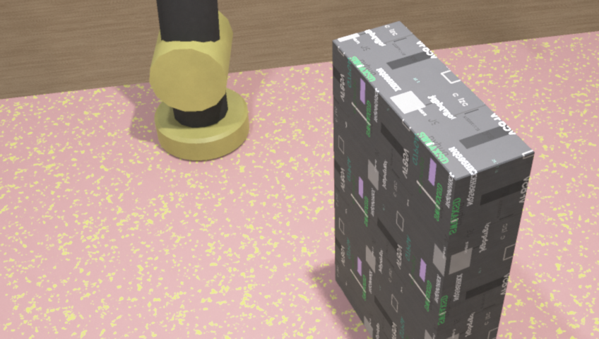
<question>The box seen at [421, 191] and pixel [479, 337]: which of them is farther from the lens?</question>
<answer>Pixel [479, 337]</answer>
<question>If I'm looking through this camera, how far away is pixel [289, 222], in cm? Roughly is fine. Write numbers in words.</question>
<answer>Ninety-two centimetres</answer>
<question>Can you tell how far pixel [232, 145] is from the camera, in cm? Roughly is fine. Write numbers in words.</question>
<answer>One hundred one centimetres</answer>
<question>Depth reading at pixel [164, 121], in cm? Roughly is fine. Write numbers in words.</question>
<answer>One hundred one centimetres</answer>
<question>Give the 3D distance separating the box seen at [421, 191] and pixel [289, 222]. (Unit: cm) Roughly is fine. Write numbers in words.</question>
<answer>Thirty-five centimetres</answer>
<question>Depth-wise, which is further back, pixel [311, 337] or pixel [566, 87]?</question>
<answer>Pixel [566, 87]</answer>
